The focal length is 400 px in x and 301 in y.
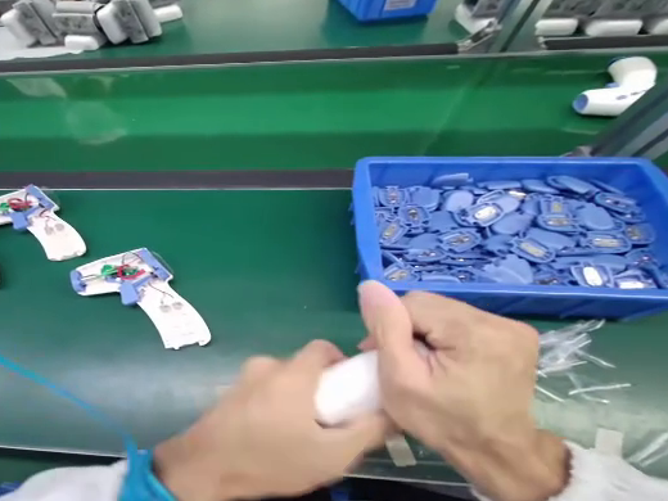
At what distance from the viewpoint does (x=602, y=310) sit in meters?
0.40

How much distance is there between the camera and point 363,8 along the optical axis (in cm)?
72.9

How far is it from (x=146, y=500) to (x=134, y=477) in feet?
0.05

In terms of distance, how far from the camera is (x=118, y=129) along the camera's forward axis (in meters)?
1.09

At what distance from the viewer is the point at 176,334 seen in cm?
31.8

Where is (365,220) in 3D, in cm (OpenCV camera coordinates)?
(2.2, -3.3, 36.3)

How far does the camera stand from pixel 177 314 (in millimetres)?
330

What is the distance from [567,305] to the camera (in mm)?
393

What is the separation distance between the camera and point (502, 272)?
37.2 centimetres

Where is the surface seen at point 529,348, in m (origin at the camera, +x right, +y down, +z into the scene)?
(0.086, 0.062, 0.221)

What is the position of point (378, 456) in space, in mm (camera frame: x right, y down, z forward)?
(31, 199, 304)

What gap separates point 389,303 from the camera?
22.6 cm

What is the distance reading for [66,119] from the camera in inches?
40.20
